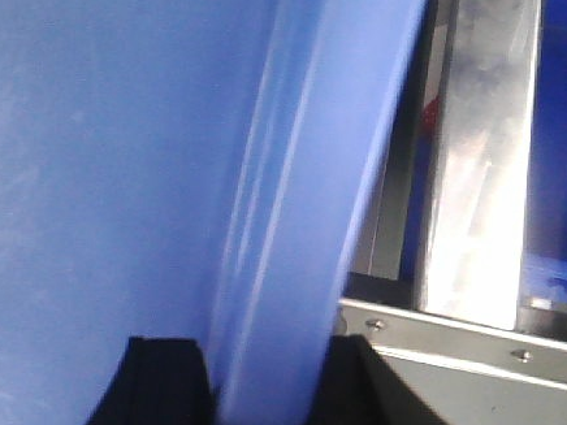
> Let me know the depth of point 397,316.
24.8 cm
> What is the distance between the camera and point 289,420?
9.2 cm
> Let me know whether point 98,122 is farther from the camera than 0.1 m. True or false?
true
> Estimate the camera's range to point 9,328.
17.3 cm
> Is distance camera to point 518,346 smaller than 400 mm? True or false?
true
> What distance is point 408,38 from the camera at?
9.1 cm
